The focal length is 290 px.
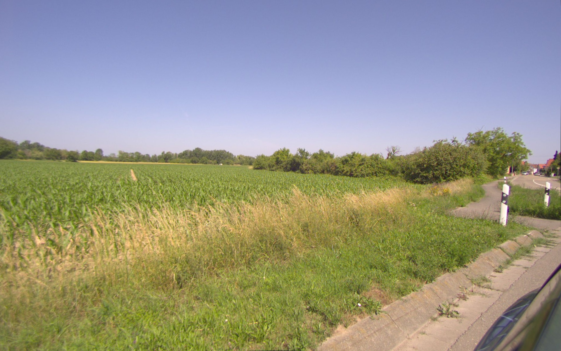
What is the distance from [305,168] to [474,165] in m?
39.5

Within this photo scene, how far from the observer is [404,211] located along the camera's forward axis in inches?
294

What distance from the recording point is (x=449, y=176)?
41.6 metres

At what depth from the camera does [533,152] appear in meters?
53.0

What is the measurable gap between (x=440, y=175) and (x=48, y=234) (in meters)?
45.6

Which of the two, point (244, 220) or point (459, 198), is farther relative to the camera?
point (459, 198)

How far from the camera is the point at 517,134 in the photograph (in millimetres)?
55705

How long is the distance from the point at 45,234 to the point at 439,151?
157 feet

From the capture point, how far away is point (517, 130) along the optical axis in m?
56.1

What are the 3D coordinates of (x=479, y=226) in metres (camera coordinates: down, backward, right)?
(1.20, -6.61, 4.61)

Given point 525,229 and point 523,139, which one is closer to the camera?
point 525,229

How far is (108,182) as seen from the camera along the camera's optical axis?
2027 centimetres

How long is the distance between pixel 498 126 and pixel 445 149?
24.1 metres

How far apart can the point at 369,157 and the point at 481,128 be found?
2316 cm

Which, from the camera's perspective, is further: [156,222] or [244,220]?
[244,220]

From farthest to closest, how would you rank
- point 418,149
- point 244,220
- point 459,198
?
point 418,149, point 459,198, point 244,220

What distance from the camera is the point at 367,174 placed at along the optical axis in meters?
54.8

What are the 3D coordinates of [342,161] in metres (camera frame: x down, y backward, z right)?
(-2.31, -64.42, 14.60)

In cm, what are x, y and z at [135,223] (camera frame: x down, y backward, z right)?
(117, -695, -339)

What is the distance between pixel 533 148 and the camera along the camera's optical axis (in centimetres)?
5413

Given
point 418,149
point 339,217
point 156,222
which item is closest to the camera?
point 339,217

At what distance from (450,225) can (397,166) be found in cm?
4795

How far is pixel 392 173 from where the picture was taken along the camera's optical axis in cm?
5276
